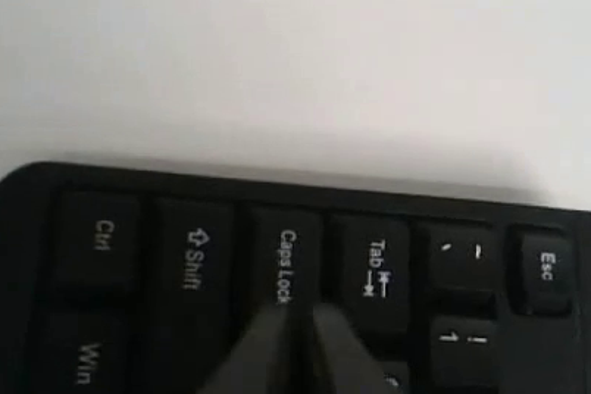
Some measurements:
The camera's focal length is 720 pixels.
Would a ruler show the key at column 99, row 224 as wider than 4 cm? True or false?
False.
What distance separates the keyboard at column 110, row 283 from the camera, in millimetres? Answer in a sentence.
The keyboard at column 110, row 283 is at a depth of 142 mm.
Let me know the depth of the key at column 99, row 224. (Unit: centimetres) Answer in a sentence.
From the lens, the key at column 99, row 224 is about 14.6 cm away.
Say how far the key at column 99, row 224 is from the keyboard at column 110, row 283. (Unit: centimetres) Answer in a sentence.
A string stretched from the key at column 99, row 224 to the keyboard at column 110, row 283 would measure 1.2 cm.
